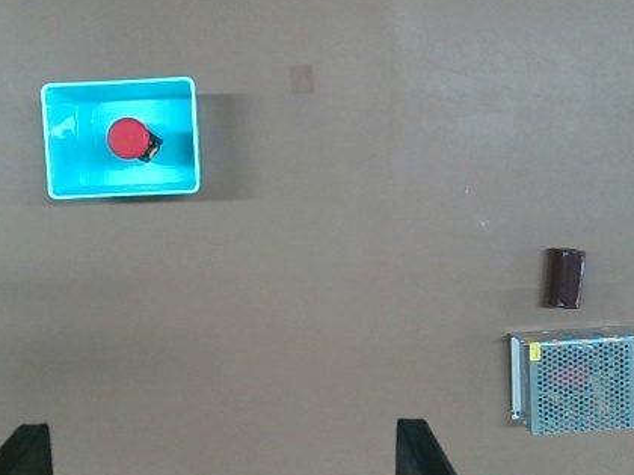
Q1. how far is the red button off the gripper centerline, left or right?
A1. Left: 11.7 centimeters

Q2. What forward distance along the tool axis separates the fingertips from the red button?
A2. 38.7 centimeters

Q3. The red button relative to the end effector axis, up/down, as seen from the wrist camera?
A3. Up: 9.8 centimeters

